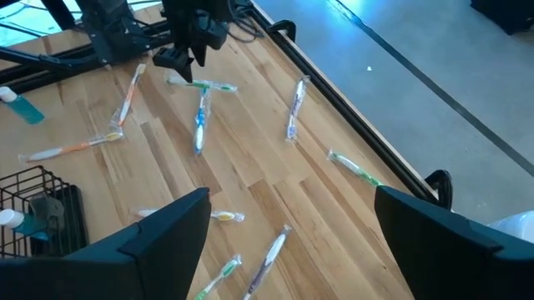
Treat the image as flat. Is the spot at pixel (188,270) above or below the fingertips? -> Below.
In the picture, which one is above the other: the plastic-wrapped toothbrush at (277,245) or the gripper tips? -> The gripper tips.
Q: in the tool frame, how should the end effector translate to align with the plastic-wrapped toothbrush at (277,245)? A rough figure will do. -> Left by 3mm and down by 266mm.
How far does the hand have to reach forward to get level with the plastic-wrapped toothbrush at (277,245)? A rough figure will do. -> Roughly 285mm.
